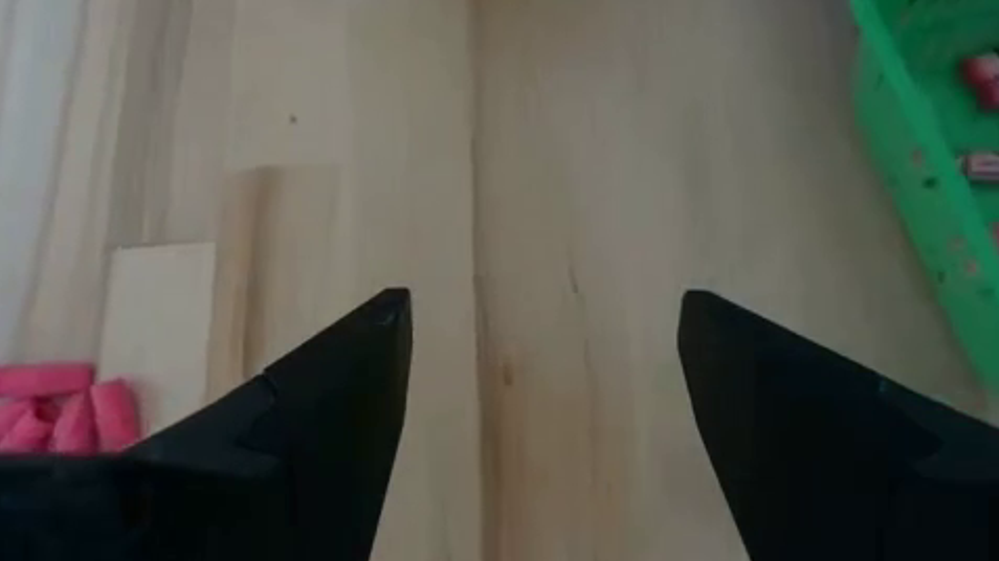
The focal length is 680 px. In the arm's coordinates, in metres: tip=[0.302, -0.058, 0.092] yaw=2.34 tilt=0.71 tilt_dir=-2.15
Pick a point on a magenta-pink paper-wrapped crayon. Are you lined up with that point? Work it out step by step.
Magenta-pink paper-wrapped crayon: pixel (985, 166)
Spot straight below the gripper: (587, 378)
Offset right in the picture ≈ 0.114 m
Offset up in the picture ≈ 0.055 m
Picture right, in the arm's axes = (cos(yaw), sin(yaw)) = (cos(2.34), sin(2.34)) = (-0.696, 0.718)
Picture up, in the arm's axes = (-sin(yaw), cos(yaw)) = (-0.718, -0.696)
Move = offset right × picture right + offset up × picture up = 0.114 × (-0.696, 0.718) + 0.055 × (-0.718, -0.696) = (-0.119, 0.044) m
New position = tip + move = (0.302, -0.058) + (-0.119, 0.044) = (0.183, -0.014) m
Distance to move = √((-0.119)² + 0.044²) = 0.127 m
Lined up (within 0.02 m)? 0.127 ≥ 0.02, so no
